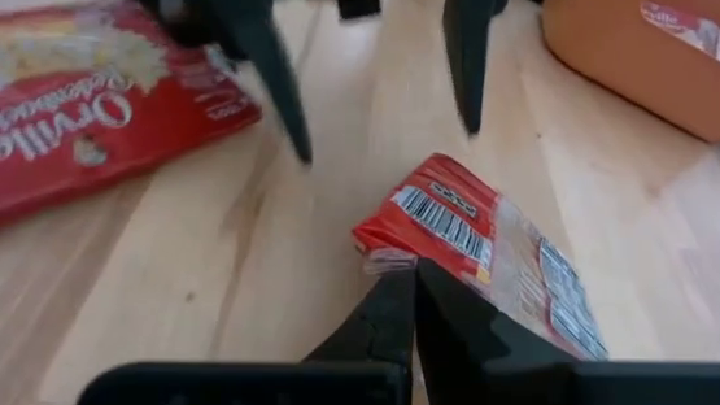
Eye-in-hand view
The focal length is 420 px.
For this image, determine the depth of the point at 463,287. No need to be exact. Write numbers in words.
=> Nine centimetres
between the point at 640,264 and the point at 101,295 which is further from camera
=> The point at 640,264
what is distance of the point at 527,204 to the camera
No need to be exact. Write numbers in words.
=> Twenty-six centimetres
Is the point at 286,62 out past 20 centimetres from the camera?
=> Nope
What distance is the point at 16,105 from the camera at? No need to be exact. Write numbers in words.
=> Sixteen centimetres
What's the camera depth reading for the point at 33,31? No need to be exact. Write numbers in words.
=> Eighteen centimetres
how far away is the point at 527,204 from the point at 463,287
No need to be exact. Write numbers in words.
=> Twenty centimetres
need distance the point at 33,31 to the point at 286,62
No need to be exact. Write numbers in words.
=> Twelve centimetres
